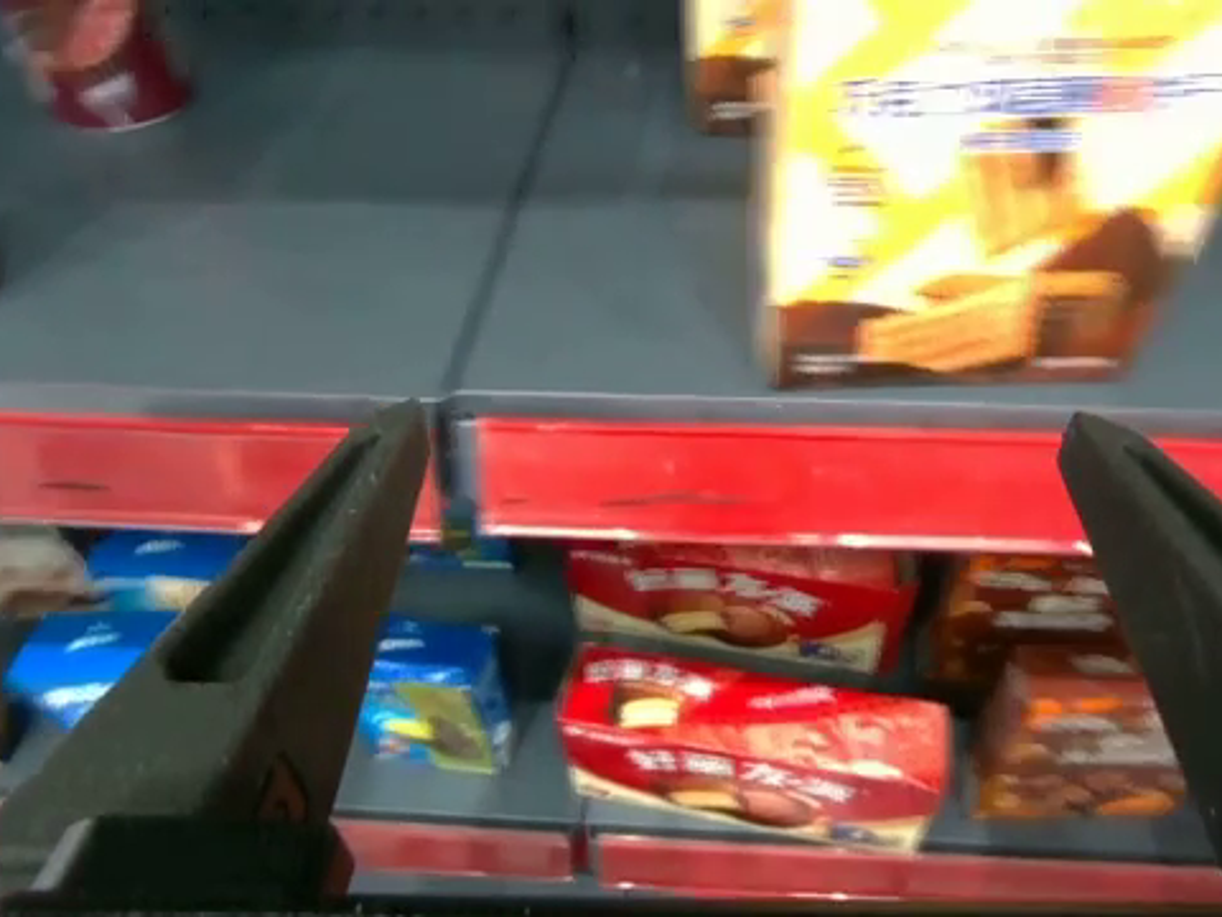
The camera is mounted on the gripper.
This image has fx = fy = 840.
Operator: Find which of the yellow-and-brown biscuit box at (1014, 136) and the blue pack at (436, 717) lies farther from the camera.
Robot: The blue pack.
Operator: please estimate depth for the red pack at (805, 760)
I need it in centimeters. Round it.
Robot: 51 centimeters.
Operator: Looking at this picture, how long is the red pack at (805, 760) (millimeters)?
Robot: 242 millimeters.
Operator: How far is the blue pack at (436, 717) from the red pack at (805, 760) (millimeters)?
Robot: 250 millimeters.
